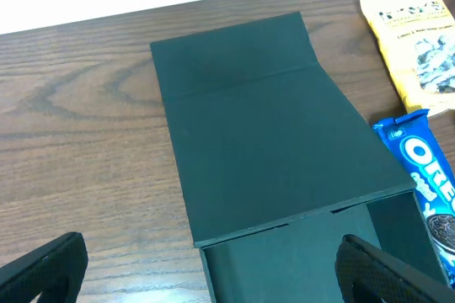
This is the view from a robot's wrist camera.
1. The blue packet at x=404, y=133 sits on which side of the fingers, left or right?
right
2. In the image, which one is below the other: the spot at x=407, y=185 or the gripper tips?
the gripper tips
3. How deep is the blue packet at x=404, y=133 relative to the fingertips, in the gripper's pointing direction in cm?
20.7
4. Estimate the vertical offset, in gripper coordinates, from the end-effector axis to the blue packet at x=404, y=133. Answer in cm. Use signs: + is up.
-4.1
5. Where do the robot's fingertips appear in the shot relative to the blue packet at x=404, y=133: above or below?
below
